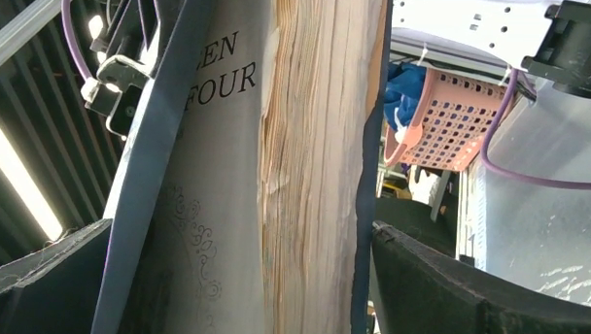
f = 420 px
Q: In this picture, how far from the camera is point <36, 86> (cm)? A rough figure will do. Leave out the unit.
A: 255
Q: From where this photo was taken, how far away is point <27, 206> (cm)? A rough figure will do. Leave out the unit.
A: 269
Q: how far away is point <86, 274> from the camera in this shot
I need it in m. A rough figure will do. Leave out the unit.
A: 0.11
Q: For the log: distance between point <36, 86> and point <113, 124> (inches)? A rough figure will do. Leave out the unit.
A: 108
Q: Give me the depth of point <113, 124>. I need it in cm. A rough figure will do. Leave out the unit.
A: 32
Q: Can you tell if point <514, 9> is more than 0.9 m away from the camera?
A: Nope
